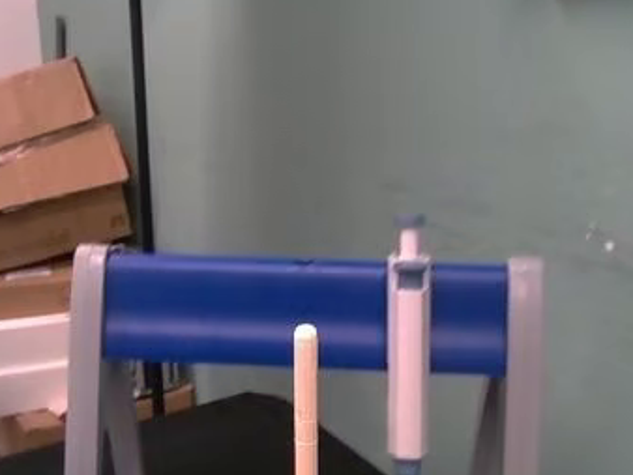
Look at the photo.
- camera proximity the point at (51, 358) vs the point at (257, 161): The point at (257, 161)
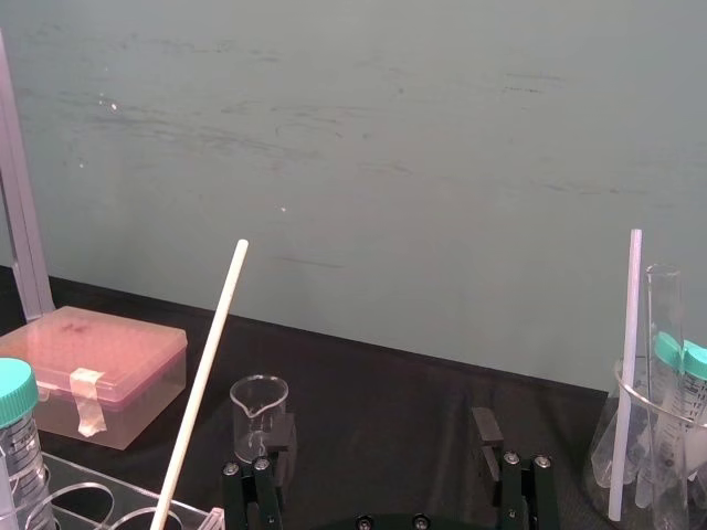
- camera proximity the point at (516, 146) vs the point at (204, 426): The point at (204, 426)
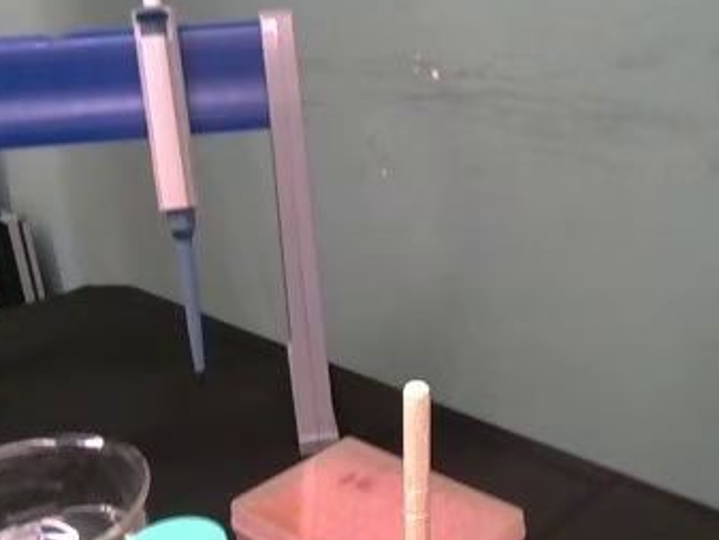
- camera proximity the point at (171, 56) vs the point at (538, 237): The point at (171, 56)
